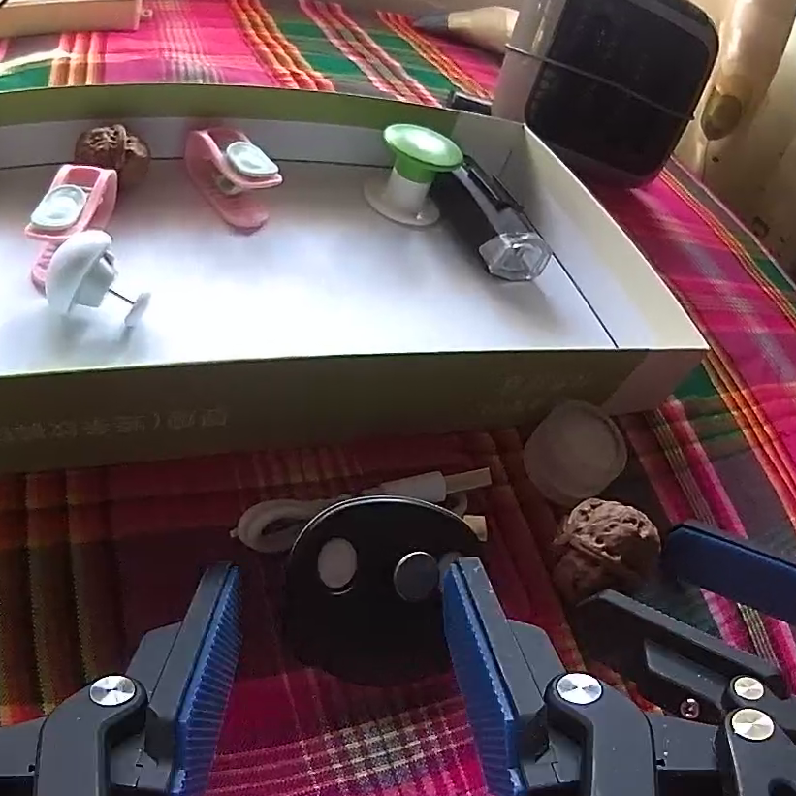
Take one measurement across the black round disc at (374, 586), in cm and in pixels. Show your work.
True size ≈ 4.0 cm
Opposite edges: (350, 682), (398, 496)
Apparent size = sqrt((398 - 350)^2 + (682 - 496)^2) = 192 px
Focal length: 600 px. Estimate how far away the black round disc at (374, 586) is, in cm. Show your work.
Distance from the camera = focal length * true size / apparent size = 600 * 4.0 / 192 = 12.5 cm
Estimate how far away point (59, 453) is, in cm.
12.6
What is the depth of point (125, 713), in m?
0.072
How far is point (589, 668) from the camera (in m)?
0.137
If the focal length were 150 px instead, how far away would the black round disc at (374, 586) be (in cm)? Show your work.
Distance from the camera = focal length * true size / apparent size = 150 * 4.0 / 192 = 3.1 cm
